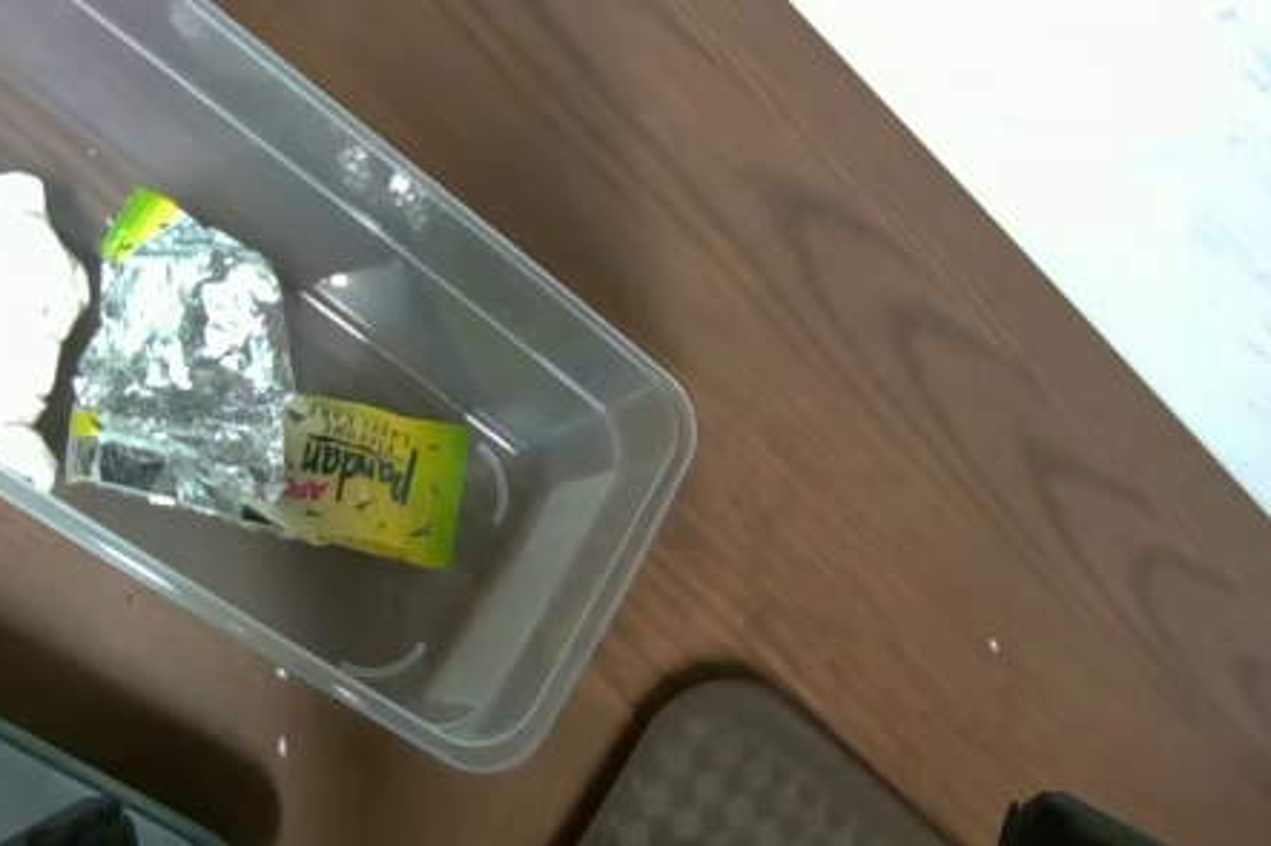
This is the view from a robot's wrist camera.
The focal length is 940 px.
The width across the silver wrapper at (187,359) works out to 6.3 cm.
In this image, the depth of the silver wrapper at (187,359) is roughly 29.0 cm.
